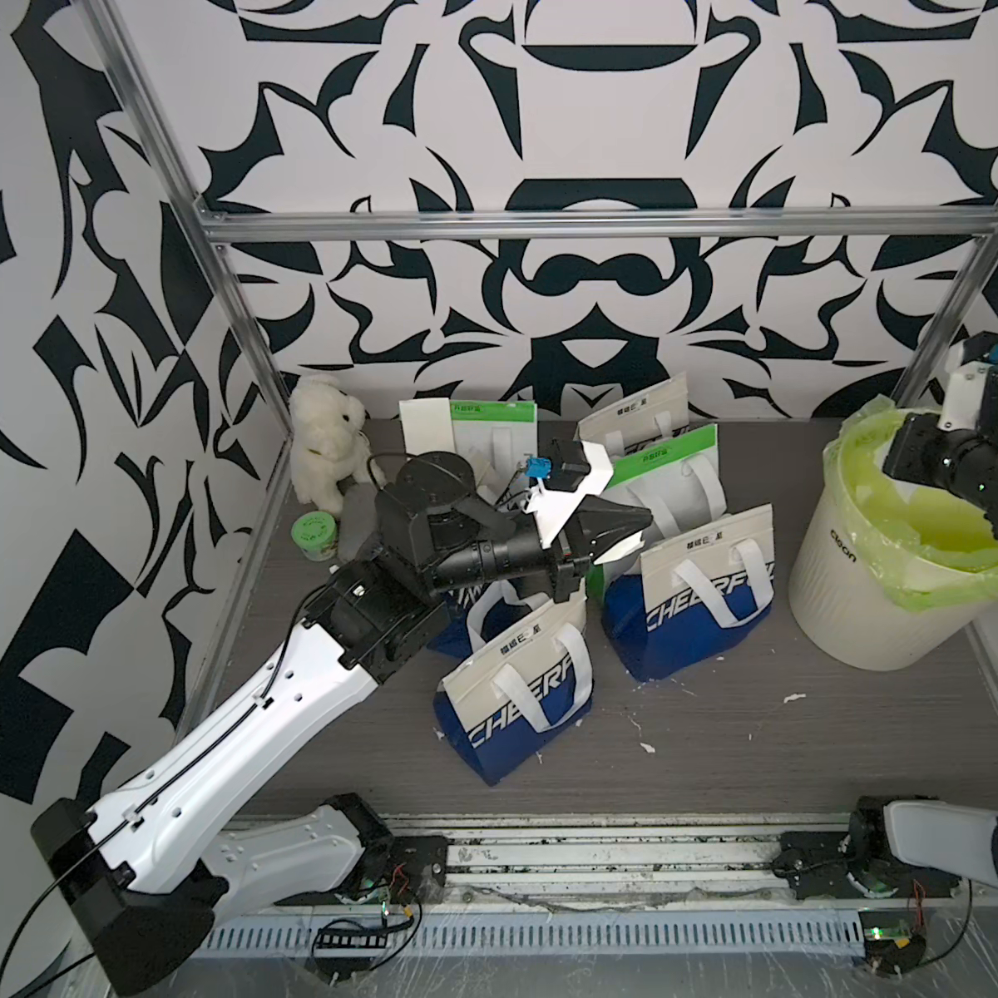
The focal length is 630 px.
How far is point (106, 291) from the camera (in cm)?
78.9
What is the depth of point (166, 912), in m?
0.391
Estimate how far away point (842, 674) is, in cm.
92.1
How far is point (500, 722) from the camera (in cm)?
70.6
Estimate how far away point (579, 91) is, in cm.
83.4
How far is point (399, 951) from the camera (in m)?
0.693
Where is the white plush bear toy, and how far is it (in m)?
(330, 443), 0.975 m
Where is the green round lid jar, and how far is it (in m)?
(315, 536), 1.008 m
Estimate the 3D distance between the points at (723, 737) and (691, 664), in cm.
10.3
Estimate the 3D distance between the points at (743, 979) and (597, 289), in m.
0.961
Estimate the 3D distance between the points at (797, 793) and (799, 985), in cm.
20.3
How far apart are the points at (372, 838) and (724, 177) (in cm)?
96.6
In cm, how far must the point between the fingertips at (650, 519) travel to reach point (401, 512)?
23.1
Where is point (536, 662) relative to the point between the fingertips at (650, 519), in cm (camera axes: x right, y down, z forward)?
-11.0, 16.6, 13.3
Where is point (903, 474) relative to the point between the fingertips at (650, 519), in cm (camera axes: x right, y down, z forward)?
24.8, -4.1, 3.8
